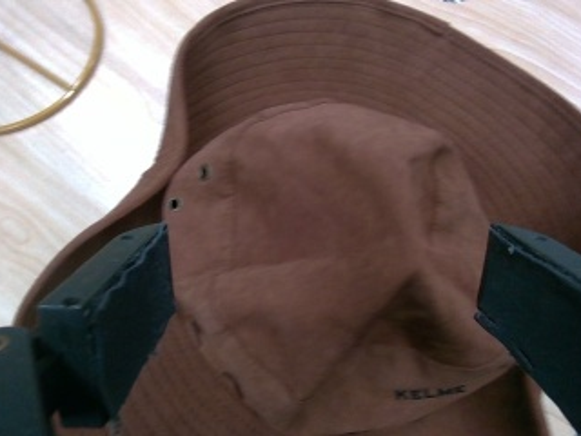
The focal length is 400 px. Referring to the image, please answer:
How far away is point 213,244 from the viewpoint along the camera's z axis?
0.199m

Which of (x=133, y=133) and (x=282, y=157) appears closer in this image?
(x=282, y=157)

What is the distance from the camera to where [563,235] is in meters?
0.233

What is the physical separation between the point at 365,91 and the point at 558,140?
124 millimetres

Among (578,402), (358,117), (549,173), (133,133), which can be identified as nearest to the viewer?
(578,402)

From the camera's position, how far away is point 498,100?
25.5 cm

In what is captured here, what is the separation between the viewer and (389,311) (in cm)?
16.4

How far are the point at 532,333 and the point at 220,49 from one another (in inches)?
8.71

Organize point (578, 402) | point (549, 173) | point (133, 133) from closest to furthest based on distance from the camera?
point (578, 402), point (549, 173), point (133, 133)

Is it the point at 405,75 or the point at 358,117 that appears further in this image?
the point at 405,75

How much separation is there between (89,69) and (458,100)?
0.889 feet

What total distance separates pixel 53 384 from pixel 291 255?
0.410 ft

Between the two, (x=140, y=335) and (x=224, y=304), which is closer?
(x=140, y=335)

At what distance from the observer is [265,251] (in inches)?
7.40

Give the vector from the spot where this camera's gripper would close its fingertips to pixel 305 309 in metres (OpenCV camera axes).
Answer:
(-0.003, 0.033, 0.057)

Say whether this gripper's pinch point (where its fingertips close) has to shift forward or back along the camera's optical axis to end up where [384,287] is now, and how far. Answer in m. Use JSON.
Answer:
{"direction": "forward", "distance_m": 0.045}

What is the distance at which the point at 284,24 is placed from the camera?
0.251 meters

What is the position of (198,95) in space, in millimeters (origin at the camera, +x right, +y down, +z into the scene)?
(-55, -74, 237)

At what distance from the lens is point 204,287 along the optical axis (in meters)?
0.195

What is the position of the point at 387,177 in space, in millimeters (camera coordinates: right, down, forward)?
(39, -17, 160)

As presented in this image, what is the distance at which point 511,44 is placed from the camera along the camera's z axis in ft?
1.076

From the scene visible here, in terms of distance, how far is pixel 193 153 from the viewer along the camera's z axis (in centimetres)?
23.8

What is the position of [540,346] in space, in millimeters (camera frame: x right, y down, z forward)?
(49, 25, 76)

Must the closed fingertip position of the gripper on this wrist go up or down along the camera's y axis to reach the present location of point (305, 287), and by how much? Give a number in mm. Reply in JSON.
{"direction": "down", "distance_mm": 24}

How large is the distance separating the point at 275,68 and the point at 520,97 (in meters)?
0.158

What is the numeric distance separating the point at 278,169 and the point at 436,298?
0.287 feet

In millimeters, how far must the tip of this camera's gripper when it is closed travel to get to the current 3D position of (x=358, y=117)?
89
